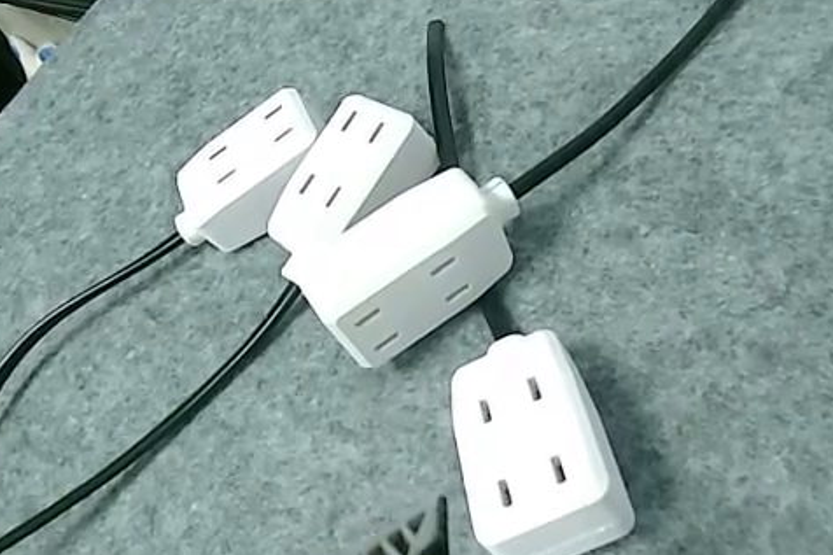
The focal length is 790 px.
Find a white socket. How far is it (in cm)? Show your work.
Position in the image: (539, 450)
Edges: (462, 475), (602, 425)
Apparent size = sqrt((602 - 462)**2 + (475 - 425)**2) = 149 px
Physical size ~ 3.0 cm
Depth = focal length * physical size / apparent size = 790 * 3.0 / 149 = 15.9 cm
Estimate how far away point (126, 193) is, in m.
0.280
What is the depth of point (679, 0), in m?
0.223
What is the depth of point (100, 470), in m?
0.217
